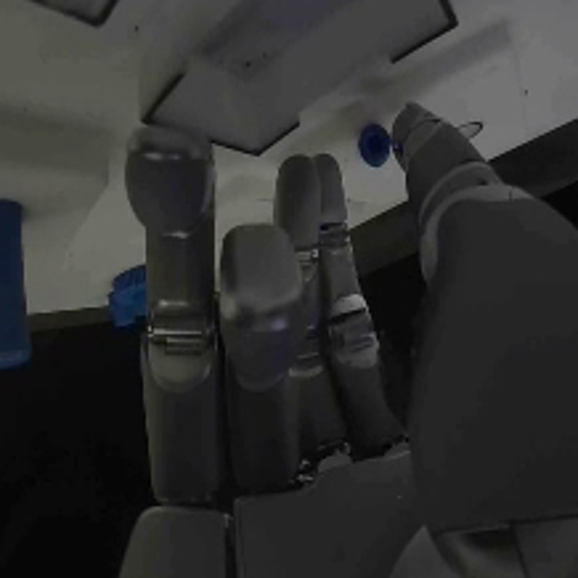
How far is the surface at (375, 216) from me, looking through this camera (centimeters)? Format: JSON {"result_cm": 29.5}
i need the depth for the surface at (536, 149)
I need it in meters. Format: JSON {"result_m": 0.235}
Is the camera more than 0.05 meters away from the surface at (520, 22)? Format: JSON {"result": true}
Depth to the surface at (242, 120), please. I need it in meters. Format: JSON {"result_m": 0.093}
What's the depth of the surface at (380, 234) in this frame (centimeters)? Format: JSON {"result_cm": 37.5}
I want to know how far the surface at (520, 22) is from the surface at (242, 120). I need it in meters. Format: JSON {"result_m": 0.098}
